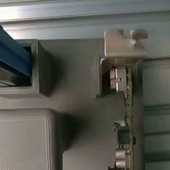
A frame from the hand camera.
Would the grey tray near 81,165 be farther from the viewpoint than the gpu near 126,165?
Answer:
Yes.
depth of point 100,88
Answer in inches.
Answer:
8.7 inches.
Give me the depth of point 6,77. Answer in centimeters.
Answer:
19.7 centimeters.
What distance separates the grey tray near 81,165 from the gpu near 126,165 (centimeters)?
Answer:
8.0 centimeters.
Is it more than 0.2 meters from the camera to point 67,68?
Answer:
Yes.
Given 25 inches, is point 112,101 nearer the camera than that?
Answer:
Yes.
